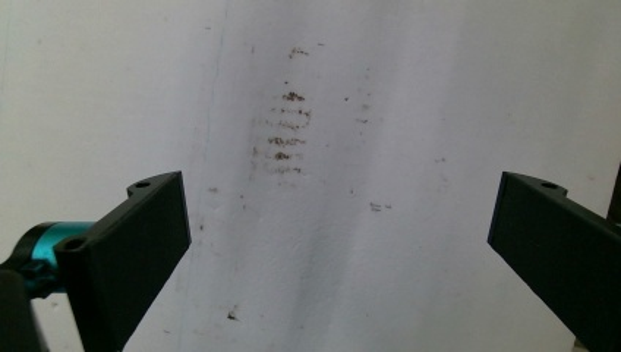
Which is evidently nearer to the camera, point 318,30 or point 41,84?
point 318,30

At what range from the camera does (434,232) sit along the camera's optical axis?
0.238 metres

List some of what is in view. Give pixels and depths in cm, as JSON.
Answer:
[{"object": "brown smudges", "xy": [283, 156], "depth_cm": 24.4}]

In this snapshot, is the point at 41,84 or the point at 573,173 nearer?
the point at 573,173

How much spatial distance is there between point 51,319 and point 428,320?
31.2cm

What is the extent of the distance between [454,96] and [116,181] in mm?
271

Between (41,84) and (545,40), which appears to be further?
(41,84)

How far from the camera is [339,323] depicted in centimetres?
24.8

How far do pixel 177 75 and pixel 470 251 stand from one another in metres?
0.261

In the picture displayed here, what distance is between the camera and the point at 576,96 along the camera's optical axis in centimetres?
22.4

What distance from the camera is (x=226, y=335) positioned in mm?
256

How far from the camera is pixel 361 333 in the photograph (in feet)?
0.809

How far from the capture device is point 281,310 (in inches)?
9.88

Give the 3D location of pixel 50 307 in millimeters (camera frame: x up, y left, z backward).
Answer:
(-112, 222, -269)

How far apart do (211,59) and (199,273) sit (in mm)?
169

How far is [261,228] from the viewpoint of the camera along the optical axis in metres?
0.249

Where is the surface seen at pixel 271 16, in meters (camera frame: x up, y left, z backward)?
(0.120, 0.030, -0.239)

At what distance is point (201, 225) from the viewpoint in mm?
253
